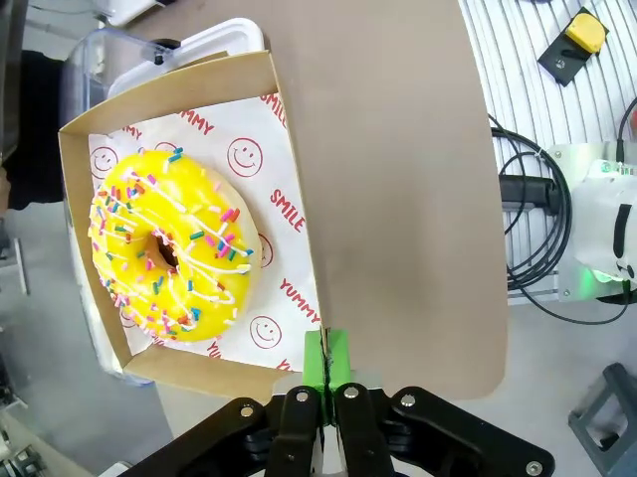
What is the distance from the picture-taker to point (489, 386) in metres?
0.39

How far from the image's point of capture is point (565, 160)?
0.43 m

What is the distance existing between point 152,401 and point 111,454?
42.12 inches

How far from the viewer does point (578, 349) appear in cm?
105.1

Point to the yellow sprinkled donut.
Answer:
(175,244)

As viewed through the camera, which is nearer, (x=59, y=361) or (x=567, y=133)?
(x=567, y=133)

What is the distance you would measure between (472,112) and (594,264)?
0.884ft

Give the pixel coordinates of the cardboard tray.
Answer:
(169, 90)

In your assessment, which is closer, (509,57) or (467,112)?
(467,112)

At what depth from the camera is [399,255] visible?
1.344ft

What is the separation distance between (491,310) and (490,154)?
0.587ft

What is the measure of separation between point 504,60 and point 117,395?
263.5 cm

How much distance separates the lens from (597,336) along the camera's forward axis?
1018 millimetres

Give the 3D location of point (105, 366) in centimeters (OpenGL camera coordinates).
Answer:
(-25.8, -15.0, -36.8)

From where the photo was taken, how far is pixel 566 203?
0.42 meters

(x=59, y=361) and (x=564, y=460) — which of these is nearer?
(x=564, y=460)

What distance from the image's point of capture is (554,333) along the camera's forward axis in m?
1.08

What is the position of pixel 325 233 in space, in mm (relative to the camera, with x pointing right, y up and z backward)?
(10, 13, -434)

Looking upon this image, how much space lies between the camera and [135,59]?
16.20 inches
